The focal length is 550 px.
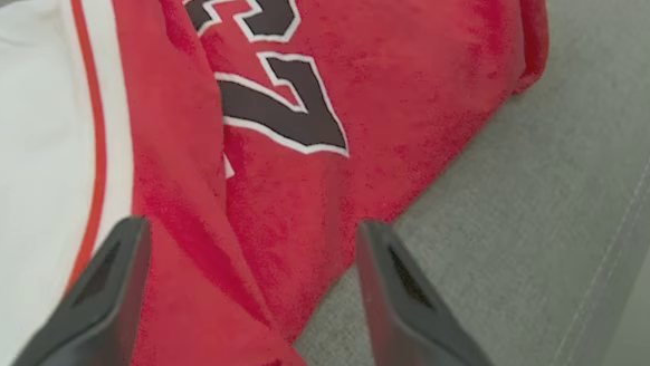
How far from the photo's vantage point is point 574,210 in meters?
0.25

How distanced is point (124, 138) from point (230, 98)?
0.140ft

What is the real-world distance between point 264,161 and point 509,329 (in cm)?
10.7

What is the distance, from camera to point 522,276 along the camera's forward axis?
0.726 ft

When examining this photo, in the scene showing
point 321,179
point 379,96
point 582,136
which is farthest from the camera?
point 582,136

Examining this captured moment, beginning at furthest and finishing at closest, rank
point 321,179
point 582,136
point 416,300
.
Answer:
point 582,136 > point 321,179 > point 416,300

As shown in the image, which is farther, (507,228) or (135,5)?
(507,228)

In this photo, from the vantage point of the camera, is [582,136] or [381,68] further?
[582,136]

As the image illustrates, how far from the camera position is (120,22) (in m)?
0.18

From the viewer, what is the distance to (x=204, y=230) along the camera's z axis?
15.0 cm

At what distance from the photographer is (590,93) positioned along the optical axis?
0.29 meters

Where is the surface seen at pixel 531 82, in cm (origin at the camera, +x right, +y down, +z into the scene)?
(9.3, -4.6, 27.4)

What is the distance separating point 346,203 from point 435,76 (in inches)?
2.79

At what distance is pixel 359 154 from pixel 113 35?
3.88 inches

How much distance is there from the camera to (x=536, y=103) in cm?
27.6

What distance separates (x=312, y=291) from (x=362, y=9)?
12.4 cm

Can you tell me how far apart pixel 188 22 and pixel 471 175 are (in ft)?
0.42

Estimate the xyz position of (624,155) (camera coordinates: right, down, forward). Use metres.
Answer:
(0.137, -0.012, 0.278)

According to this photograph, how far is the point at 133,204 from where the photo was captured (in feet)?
0.51

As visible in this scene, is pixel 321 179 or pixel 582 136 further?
pixel 582 136

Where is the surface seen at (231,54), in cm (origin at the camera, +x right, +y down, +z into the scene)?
(-3.5, -4.8, 20.2)

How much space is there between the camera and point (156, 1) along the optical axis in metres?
0.20

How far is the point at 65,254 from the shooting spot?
146 millimetres
